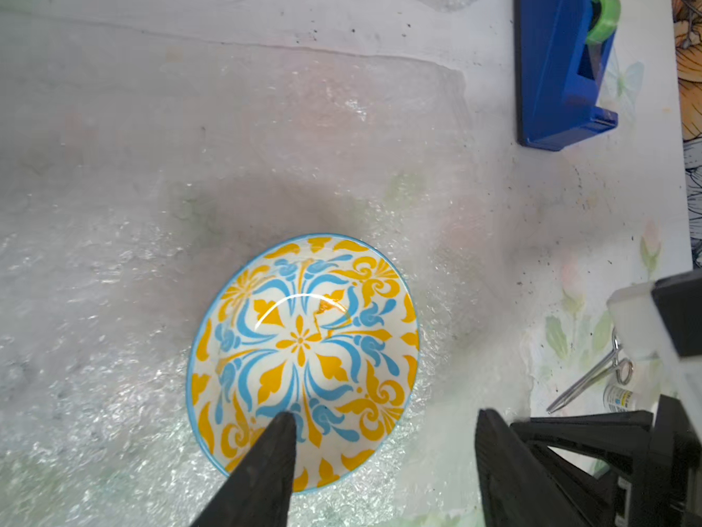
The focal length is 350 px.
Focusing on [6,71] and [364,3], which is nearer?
[6,71]

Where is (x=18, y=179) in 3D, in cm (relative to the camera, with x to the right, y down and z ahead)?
(-14.9, -3.6, 17.6)

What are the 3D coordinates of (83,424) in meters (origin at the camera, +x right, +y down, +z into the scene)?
(-0.127, 0.071, 0.192)

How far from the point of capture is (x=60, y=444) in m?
0.19

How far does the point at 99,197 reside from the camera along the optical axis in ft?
0.61

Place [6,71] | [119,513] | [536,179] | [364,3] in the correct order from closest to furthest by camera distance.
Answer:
[6,71]
[119,513]
[364,3]
[536,179]

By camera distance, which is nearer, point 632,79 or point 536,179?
point 536,179

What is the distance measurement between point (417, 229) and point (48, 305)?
0.676 ft

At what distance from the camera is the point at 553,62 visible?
0.27m

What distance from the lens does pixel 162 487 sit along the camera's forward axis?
0.21 metres

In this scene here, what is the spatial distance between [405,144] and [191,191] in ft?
0.46

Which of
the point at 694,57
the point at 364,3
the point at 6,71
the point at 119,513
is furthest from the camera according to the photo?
the point at 694,57

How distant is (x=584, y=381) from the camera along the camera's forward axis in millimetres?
350

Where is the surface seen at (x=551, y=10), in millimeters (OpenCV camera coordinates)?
(174, -205, 272)

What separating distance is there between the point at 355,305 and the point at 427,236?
7.9 cm

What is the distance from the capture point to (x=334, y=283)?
0.702 ft

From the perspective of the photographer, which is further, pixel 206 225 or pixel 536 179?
pixel 536 179

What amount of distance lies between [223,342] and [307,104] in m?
0.14

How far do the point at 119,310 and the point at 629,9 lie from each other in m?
0.60

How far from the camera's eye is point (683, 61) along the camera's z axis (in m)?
0.49

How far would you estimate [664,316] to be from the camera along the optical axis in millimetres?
150

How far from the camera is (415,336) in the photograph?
0.21 meters

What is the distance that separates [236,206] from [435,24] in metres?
0.20
